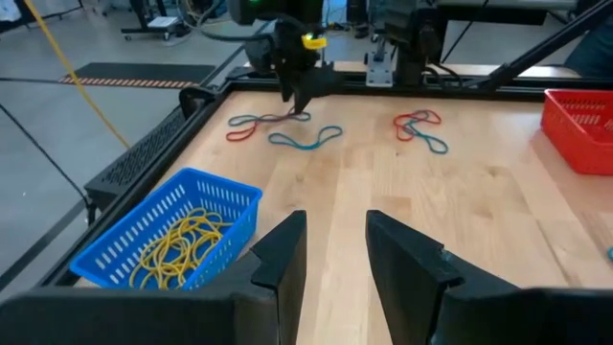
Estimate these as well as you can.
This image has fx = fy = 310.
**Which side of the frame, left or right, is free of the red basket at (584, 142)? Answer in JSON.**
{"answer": "left"}

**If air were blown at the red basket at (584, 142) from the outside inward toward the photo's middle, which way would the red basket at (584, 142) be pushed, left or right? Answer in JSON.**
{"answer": "left"}

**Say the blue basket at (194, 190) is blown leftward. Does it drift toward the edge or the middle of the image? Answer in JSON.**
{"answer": "the edge"}

